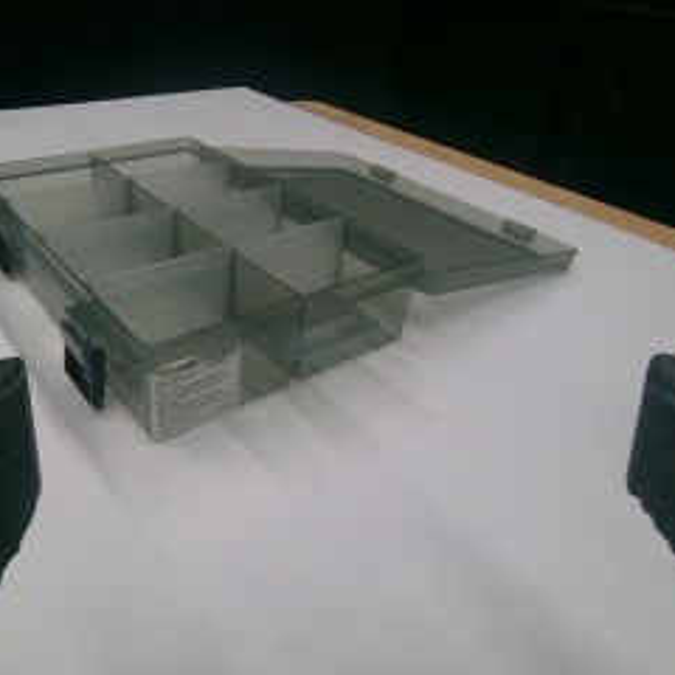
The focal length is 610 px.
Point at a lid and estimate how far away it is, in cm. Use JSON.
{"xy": [479, 248], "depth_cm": 35.6}
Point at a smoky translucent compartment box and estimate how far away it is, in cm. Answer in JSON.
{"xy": [223, 265], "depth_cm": 25.2}
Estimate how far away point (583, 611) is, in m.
0.171
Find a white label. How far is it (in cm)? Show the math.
Pixel: (192, 389)
Edge pixels: (149, 408), (237, 373)
Apparent span = sqrt((237 - 149)^2 + (408 - 373)^2) = 95 px
Real span: about 3.4 cm
Distance from the camera = focal length * real span / apparent span = 610 * 3.4 / 95 = 21.8 cm
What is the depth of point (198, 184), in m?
0.340
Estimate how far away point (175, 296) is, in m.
0.245
